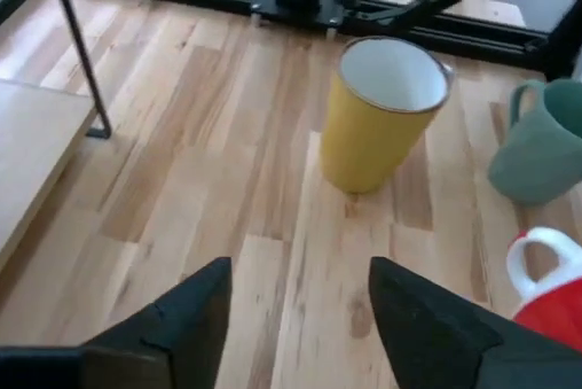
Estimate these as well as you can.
Q1. To back off from the white handle at pixel <545, 235>, should the gripper slide right or left?
A1. left

Q2. Moving right, would the round red ceramic mug at pixel <579, 304> be retreating from the gripper? Return a boolean.
A2. true

Q3. On screen, relative to the round red ceramic mug at pixel <579, 304>, is the white handle at pixel <545, 235> up or down?
A3. up

Q4. Does forward motion of 5 centimeters put the gripper's fingertips on the far side of the point level with the round red ceramic mug at pixel <579, 304>? Return a boolean.
A4. false

